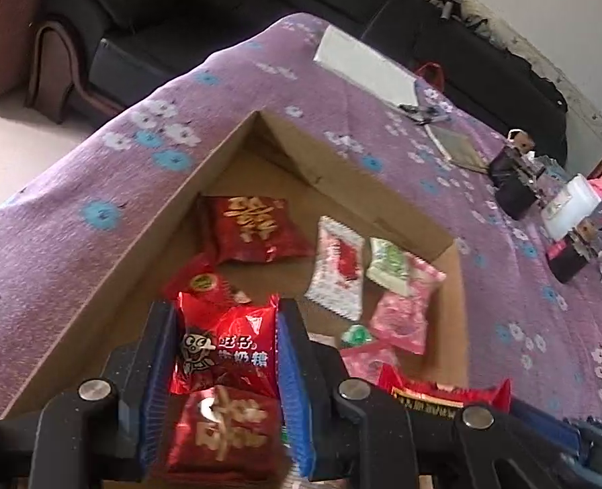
Estimate depth: the spot at x=66, y=426. -> 0.064 m
checking depth order, the spot at x=400, y=136 or the spot at x=539, y=154 nearer the camera? -> the spot at x=400, y=136
Estimate the distance from the camera to the spot at x=434, y=215. -> 0.426 m
Report the depth value at the spot at x=533, y=102. -> 1.505 m
